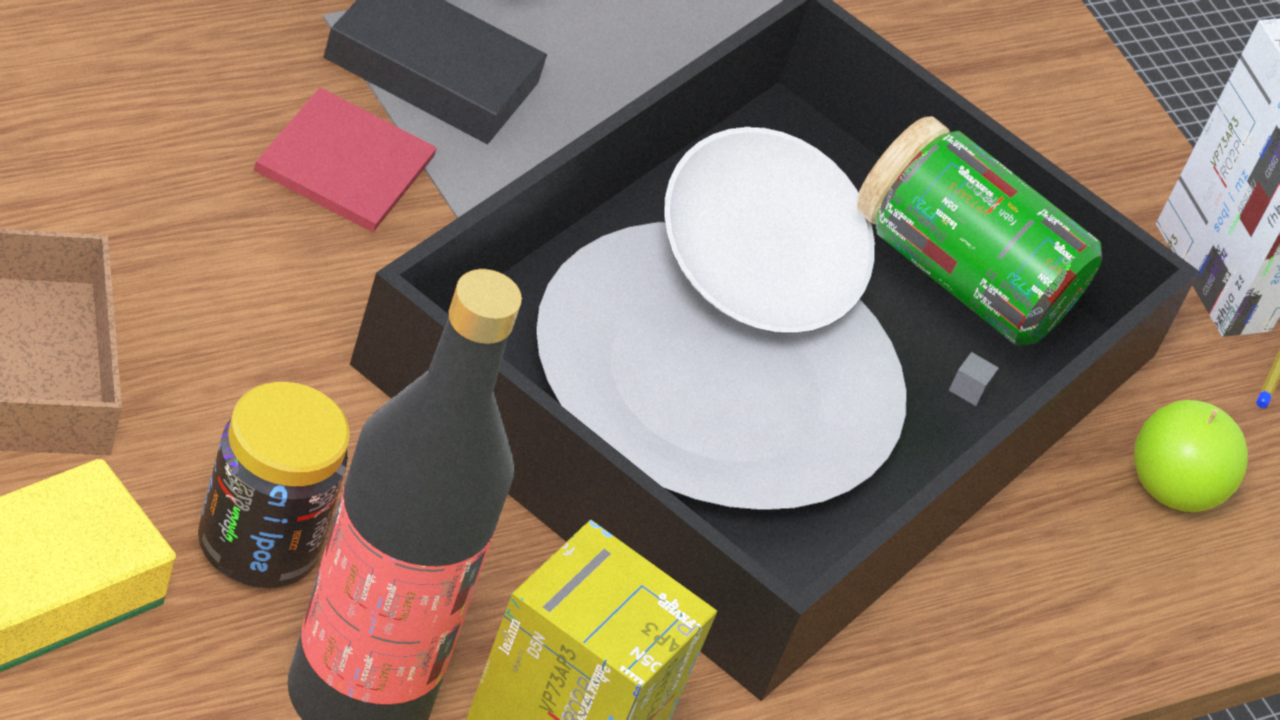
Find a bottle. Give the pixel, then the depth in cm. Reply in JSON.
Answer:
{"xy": [412, 527], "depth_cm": 168.7}

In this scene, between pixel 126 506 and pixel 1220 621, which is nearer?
pixel 126 506

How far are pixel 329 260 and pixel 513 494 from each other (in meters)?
0.191

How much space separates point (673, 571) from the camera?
189.2cm

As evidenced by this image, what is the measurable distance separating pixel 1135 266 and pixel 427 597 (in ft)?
1.912

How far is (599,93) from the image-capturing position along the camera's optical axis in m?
2.187

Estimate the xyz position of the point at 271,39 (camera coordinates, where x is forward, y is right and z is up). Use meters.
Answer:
(2.149, -0.221, 0.192)

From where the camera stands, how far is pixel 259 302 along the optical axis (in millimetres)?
2002

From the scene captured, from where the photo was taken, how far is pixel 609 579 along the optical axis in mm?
1767

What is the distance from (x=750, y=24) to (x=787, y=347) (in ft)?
0.689

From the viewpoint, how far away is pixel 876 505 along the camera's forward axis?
6.593 ft

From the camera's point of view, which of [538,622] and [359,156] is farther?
[359,156]

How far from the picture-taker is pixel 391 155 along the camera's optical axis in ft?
6.868

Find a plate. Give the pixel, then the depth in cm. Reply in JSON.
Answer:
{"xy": [715, 381], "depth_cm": 203.7}

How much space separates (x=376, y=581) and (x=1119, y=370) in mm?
564

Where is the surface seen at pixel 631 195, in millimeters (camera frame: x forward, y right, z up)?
(2129, -5, 98)

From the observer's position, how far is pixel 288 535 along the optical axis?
1830 millimetres

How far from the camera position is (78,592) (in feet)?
5.849

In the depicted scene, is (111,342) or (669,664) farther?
(111,342)
